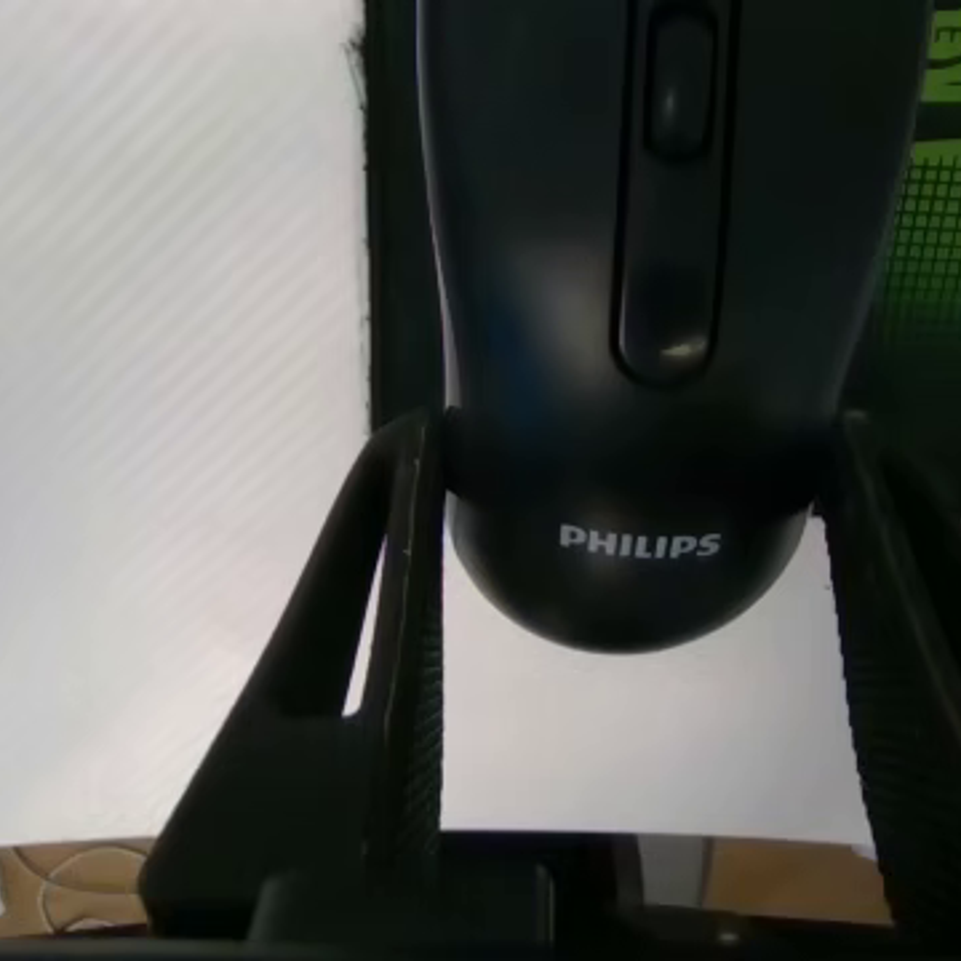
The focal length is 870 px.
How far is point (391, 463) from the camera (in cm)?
11.1
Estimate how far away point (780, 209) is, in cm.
9.5
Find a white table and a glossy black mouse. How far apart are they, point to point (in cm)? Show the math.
White table: pixel (44, 401), depth ≈ 21.0 cm
Glossy black mouse: pixel (639, 241), depth ≈ 9.5 cm
Gap across the image ≈ 13.5 cm
Depth gap = 21.0 − 9.5 = 11.5 cm
Distance = √(gap across the image² + depth gap²) = √(13.5² + 11.5²) = 17.7 cm
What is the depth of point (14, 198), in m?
0.191
